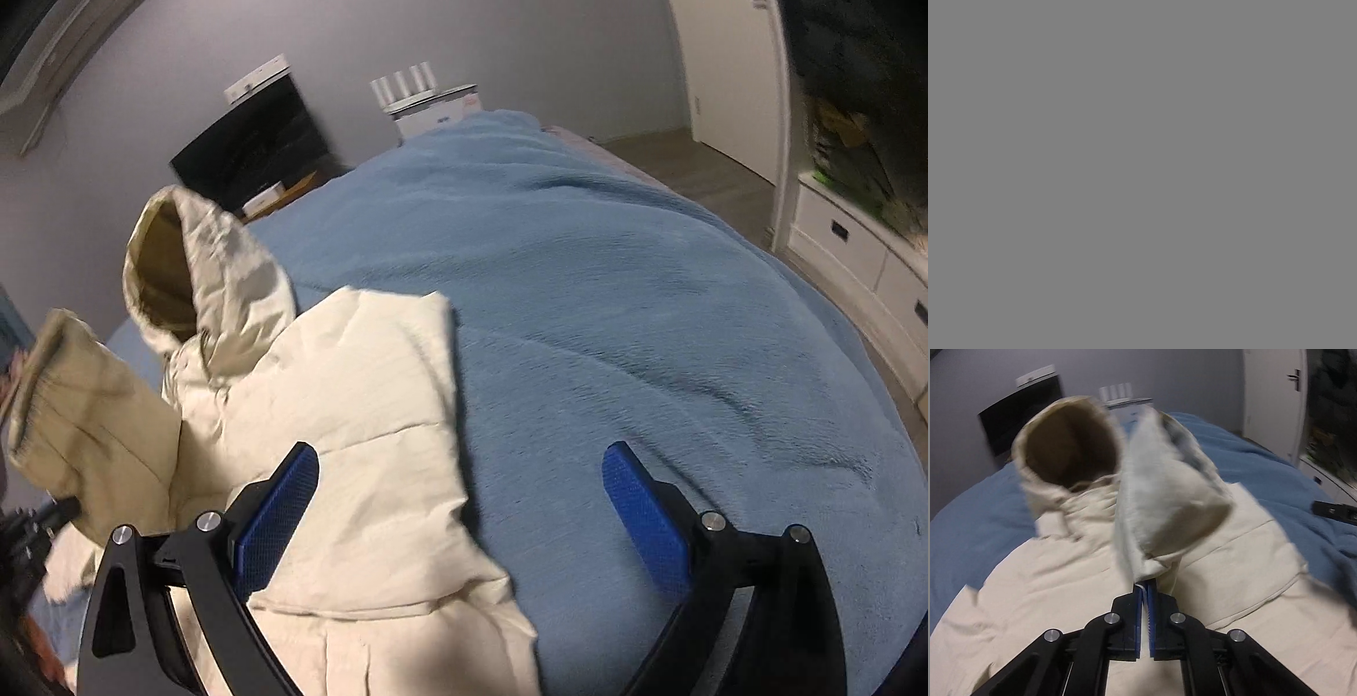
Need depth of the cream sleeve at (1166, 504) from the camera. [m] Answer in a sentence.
The cream sleeve at (1166, 504) sits about 0.082 meters away.
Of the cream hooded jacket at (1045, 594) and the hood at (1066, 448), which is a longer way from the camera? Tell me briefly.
Looks like the hood.
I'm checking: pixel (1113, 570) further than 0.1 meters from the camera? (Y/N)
Y.
